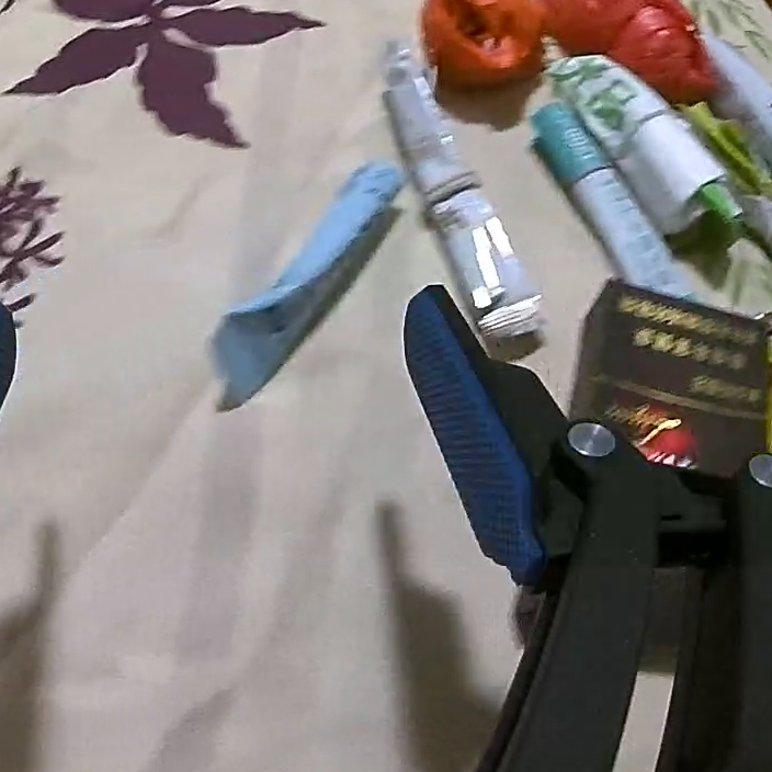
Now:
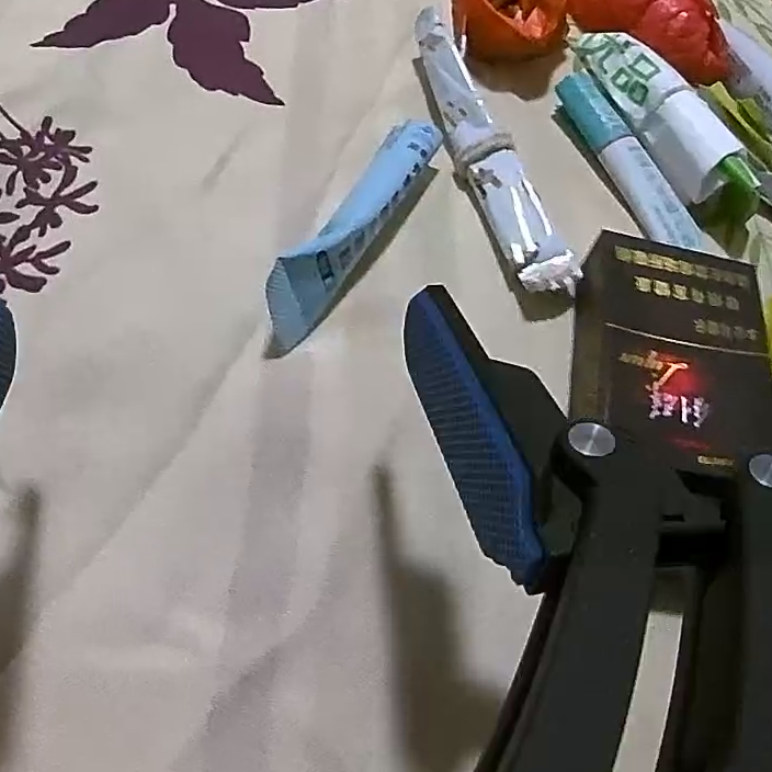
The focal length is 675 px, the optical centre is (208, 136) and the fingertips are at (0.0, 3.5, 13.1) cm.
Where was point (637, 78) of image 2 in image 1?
[613, 104]
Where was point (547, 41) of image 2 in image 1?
[520, 67]
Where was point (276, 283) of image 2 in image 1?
[228, 338]
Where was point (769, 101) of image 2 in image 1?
[754, 120]
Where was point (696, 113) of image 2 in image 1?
[674, 139]
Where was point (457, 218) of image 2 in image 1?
[421, 260]
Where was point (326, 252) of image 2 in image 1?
[277, 306]
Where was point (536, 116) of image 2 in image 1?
[508, 149]
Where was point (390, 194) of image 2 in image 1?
[346, 243]
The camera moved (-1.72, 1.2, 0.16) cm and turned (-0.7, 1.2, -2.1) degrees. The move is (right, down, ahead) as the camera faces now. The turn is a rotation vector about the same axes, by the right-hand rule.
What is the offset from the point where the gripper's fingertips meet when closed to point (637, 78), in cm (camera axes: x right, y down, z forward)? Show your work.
Match in image 1: (613, 104)
Lens distortion: too large to triangulate
Depth ~ 20.6 cm
Right of the camera ~ 15.4 cm
Down from the camera ~ -2.1 cm
From the fingertips = (right, down, depth) - fingertips = (15.4, -2.1, 20.6) - (0.0, 3.5, 13.1) = (15.4, -5.6, 7.5) cm
Between the fingers? no
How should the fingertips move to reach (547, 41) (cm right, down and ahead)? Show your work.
Match in image 1: (520, 67)
Lens distortion: too large to triangulate
Depth ~ 22.4 cm
Right of the camera ~ 12.5 cm
Down from the camera ~ -3.5 cm
From the fingertips = (right, down, depth) - fingertips = (12.5, -3.5, 22.4) - (0.0, 3.5, 13.1) = (12.5, -7.0, 9.3) cm
Between the fingers? no
